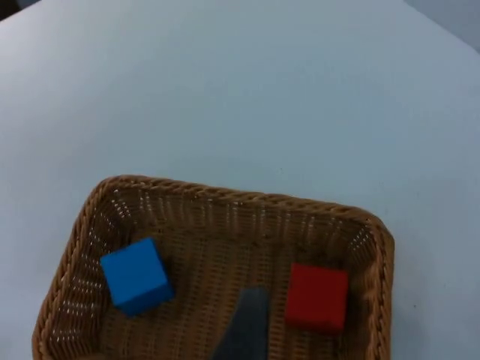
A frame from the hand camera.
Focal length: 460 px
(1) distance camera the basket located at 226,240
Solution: 0.48 metres
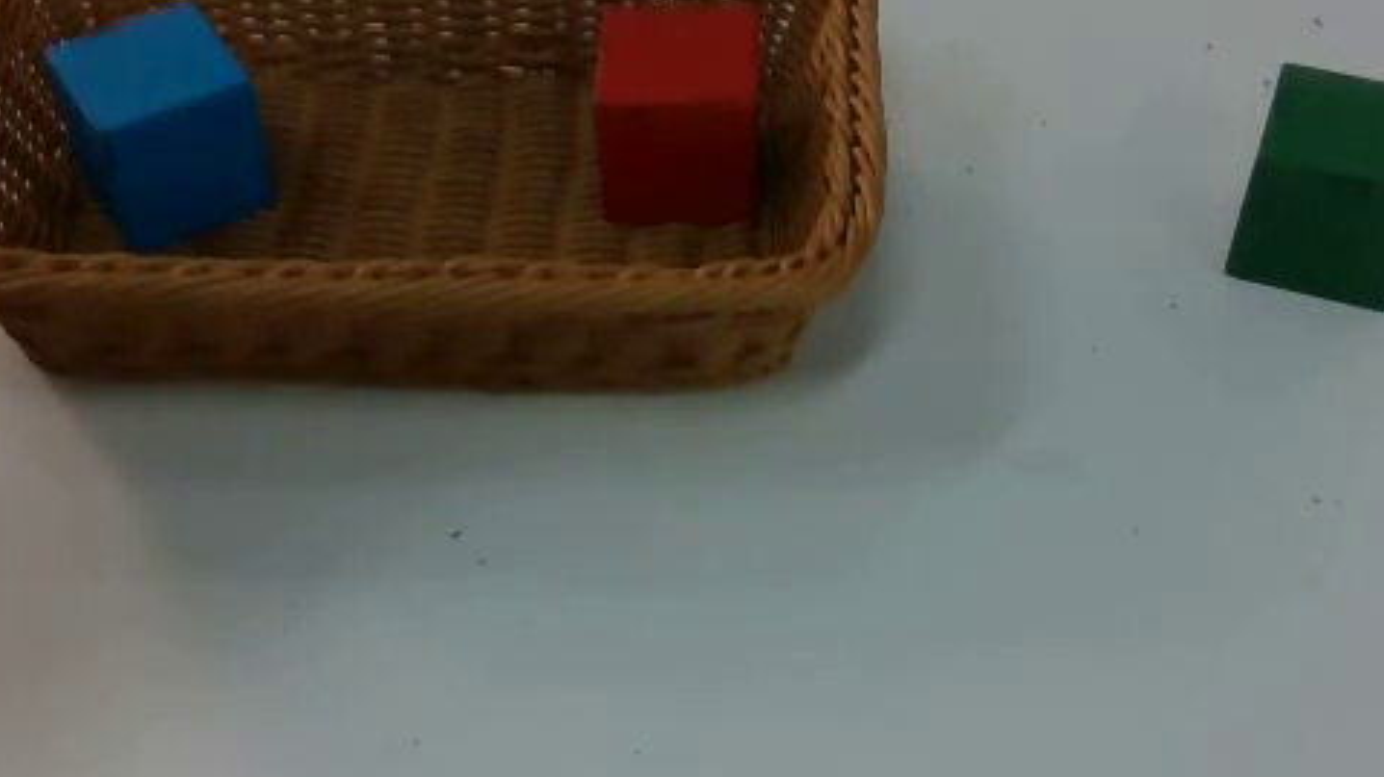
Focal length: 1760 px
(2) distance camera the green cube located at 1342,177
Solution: 0.52 metres
